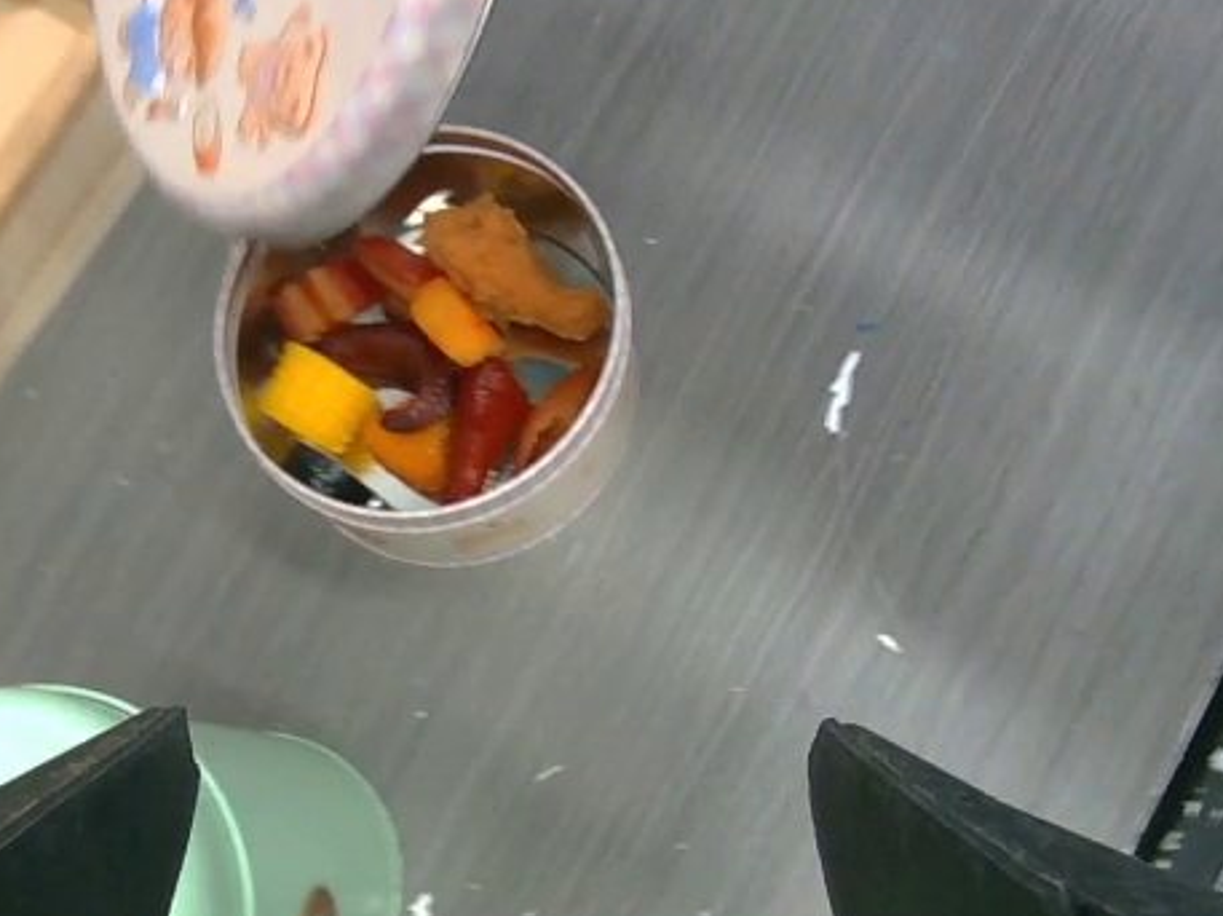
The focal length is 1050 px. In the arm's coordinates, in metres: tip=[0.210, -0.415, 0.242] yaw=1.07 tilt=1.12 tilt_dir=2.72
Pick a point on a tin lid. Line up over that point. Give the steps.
Tin lid: pixel (279, 97)
Going straight down, the gripper lands at: (609, 814)
Error right in the picture ~ -0.049 m
Error up in the picture ~ 0.128 m
Picture right, in the arm's axes = (cos(yaw), sin(yaw)) = (cos(1.07), sin(1.07)) = (0.480, 0.877)
Picture up, in the arm's axes = (-sin(yaw), cos(yaw)) = (-0.877, 0.480)
Move = error right * picture right + error up * picture up = -0.049 * (0.480, 0.877) + 0.128 * (-0.877, 0.480) = (-0.136, 0.018) m
New position = tip + move = (0.210, -0.415) + (-0.136, 0.018) = (0.074, -0.397) m
Length of the move = sqrt((-0.136)**2 + 0.018**2) = 0.137 m
Lined up to begin with (within 0.02 m)? 0.137 >= 0.02, so no
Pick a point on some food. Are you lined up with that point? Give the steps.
Food: pixel (480, 245)
Going straight down, the gripper lands at: (609, 814)
Error right in the picture ~ -0.037 m
Error up in the picture ~ 0.187 m
Picture right, in the arm's axes = (cos(yaw), sin(yaw)) = (cos(1.07), sin(1.07)) = (0.480, 0.877)
Picture up, in the arm's axes = (-sin(yaw), cos(yaw)) = (-0.877, 0.480)
Move = error right * picture right + error up * picture up = -0.037 * (0.480, 0.877) + 0.187 * (-0.877, 0.480) = (-0.182, 0.057) m
New position = tip + move = (0.210, -0.415) + (-0.182, 0.057) = (0.028, -0.358) m
Length of the move = sqrt((-0.182)**2 + 0.057**2) = 0.191 m
Lined up (within 0.02 m)? 0.191 >= 0.02, so no
